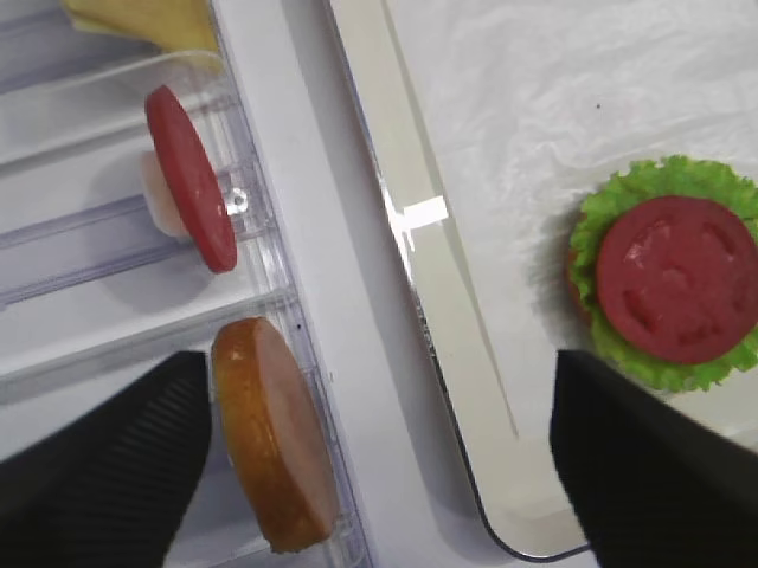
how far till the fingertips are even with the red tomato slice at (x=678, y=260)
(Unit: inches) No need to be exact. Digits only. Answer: 6
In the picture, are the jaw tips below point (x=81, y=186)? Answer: yes
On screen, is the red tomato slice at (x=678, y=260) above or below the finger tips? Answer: above
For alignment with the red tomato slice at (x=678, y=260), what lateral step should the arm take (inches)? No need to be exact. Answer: 6 to the right
